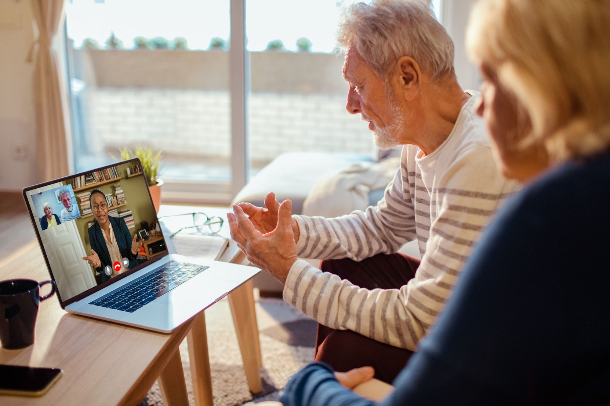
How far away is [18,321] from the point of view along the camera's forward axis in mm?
838

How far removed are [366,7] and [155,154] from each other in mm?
3045

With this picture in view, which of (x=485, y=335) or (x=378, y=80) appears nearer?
(x=485, y=335)

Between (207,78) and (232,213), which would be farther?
(207,78)

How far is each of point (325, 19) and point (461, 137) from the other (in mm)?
2743

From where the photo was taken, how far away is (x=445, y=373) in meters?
0.49

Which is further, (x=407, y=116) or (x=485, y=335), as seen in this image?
(x=407, y=116)

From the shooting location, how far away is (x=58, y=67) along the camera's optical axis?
362cm

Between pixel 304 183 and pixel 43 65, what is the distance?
2134mm

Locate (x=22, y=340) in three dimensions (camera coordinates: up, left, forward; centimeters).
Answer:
(-21, 43, 85)

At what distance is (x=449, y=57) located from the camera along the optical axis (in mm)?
1169

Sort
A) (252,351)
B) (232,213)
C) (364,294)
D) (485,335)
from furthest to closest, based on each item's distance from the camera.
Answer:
1. (252,351)
2. (232,213)
3. (364,294)
4. (485,335)

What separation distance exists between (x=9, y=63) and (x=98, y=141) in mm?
761

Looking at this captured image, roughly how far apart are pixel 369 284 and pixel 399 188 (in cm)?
27

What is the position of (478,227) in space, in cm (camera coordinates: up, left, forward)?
(-4, -31, 98)

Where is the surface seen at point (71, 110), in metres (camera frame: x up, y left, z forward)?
(0.66, 1.68, 3.98)

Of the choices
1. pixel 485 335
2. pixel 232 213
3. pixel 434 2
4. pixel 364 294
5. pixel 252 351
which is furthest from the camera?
pixel 434 2

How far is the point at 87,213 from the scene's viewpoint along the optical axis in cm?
107

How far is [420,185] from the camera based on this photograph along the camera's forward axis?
1291mm

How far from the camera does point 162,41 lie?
383cm

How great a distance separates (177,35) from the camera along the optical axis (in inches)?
150

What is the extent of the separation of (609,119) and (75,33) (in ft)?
13.2

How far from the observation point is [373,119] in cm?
128
